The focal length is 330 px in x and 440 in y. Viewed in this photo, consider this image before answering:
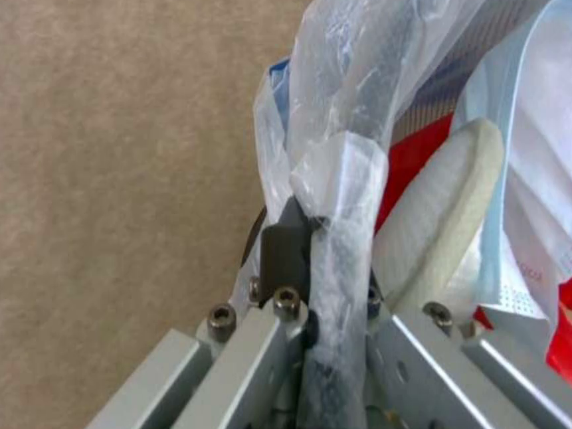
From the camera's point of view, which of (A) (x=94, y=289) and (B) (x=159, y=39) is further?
(B) (x=159, y=39)

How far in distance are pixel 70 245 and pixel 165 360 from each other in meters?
0.375

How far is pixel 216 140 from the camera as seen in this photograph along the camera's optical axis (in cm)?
45.5

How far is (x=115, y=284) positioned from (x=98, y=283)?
18 mm

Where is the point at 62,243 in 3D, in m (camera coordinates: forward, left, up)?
(0.372, 0.267, -0.026)

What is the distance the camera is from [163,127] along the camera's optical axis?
1.439 feet

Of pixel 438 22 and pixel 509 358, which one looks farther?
pixel 438 22

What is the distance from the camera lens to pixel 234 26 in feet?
1.622

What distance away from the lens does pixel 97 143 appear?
413 mm

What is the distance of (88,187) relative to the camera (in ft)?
1.302

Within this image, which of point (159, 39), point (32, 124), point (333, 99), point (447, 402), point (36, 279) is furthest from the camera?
point (159, 39)

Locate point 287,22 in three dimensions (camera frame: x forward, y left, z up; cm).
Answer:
(51.5, -0.2, 22.8)

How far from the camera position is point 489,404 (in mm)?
68

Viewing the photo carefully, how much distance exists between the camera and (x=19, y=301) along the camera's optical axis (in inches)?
13.54

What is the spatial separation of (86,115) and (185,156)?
0.133m

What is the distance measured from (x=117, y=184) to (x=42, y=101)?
0.421ft

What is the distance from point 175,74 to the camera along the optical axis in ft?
1.503

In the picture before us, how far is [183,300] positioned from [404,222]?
313 mm

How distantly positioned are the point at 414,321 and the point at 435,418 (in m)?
0.019

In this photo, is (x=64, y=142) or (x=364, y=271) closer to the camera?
(x=364, y=271)

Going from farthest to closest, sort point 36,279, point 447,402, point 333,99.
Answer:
point 36,279
point 333,99
point 447,402

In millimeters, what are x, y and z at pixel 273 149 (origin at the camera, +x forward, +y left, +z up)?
(168, 7, 25)

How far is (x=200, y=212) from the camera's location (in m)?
0.425
